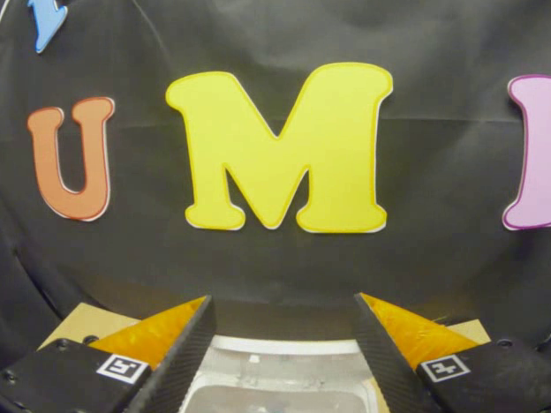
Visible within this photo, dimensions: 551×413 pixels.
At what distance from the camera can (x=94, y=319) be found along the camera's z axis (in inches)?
24.73

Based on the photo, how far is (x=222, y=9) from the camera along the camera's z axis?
0.342 meters

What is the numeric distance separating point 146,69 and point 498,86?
0.593m

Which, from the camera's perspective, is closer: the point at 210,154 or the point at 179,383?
the point at 179,383

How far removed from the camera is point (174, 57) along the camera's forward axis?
38.4cm

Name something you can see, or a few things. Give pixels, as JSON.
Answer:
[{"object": "lid", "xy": [283, 362]}]

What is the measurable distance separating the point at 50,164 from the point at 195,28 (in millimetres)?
482

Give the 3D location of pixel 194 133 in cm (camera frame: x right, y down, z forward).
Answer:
(-12.9, -12.8, 42.3)

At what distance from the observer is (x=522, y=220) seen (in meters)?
0.353

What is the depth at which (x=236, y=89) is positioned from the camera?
15.19 inches

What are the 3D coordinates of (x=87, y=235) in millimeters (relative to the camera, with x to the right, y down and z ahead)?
(-432, 86, 548)

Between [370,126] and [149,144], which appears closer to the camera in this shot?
[370,126]

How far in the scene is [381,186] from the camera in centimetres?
40.8

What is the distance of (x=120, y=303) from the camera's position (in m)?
0.625

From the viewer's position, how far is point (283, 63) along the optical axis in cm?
36.3

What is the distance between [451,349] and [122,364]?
11.7 centimetres

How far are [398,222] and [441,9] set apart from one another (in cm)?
41.0

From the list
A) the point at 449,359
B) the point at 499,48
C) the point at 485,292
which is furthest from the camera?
the point at 485,292
